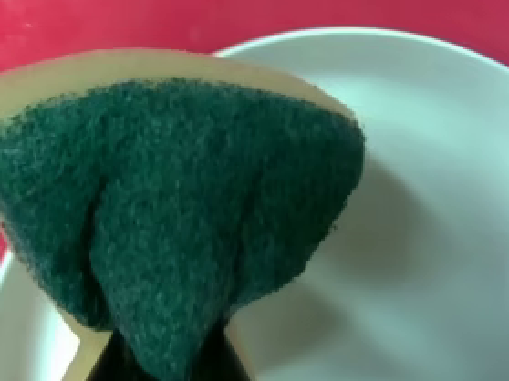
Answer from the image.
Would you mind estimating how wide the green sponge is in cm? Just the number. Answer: 4.0
